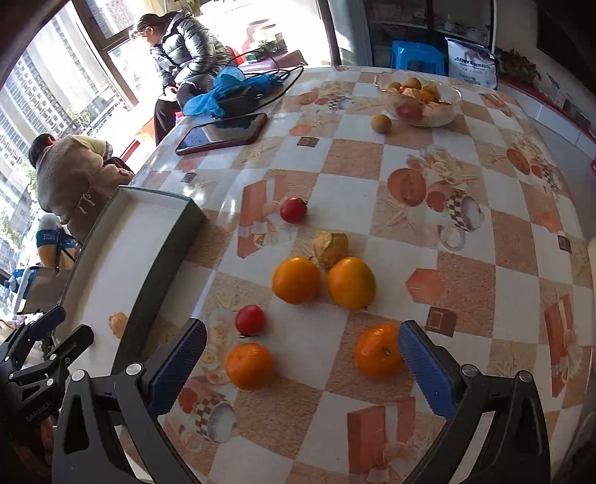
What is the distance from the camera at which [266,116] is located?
1.025 ft

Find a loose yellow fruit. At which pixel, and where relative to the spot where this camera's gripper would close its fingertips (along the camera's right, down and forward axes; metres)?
(381, 122), offset (0.098, -0.200, 0.105)

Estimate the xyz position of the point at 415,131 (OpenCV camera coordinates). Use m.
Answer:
(0.151, -0.164, 0.242)

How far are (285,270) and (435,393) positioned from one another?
0.400ft

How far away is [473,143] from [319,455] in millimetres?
383

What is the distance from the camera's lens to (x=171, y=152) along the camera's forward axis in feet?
1.125

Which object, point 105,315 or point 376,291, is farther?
point 105,315

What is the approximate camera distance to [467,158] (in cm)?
20.8

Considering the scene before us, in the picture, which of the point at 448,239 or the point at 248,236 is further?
the point at 248,236

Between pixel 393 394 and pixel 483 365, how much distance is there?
0.259 ft

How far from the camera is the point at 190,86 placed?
83.3cm

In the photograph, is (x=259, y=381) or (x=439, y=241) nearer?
(x=259, y=381)

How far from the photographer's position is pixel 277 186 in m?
0.241

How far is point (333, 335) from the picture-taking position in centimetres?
16.4

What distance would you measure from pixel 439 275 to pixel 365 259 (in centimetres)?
6.5

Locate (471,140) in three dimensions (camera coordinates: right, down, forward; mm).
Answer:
(233, -158, 219)

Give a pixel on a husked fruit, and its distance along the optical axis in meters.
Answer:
(330, 247), 0.170 meters

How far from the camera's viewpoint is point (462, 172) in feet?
0.659

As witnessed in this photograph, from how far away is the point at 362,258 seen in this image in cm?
18.6
